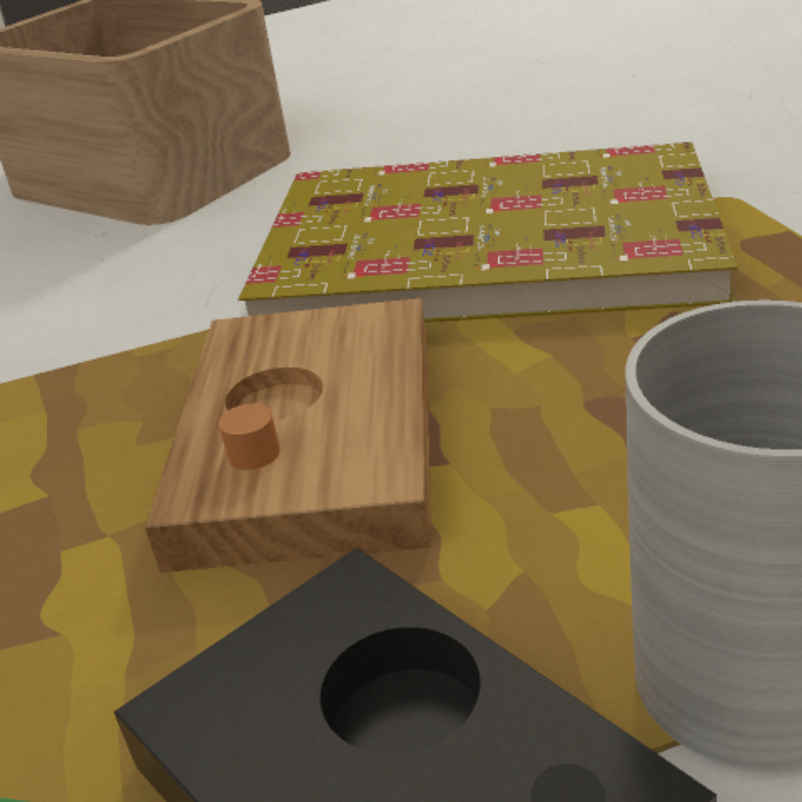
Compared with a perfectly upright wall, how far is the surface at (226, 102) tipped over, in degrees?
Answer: 0 deg
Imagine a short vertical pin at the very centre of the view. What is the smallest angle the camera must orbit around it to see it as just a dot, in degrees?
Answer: 57 deg
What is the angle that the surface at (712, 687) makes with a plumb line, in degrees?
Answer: 1 deg
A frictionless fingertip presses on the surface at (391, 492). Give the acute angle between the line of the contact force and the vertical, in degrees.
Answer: 0 deg
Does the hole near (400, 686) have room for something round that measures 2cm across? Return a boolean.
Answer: true
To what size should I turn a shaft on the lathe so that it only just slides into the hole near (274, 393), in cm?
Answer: 3cm
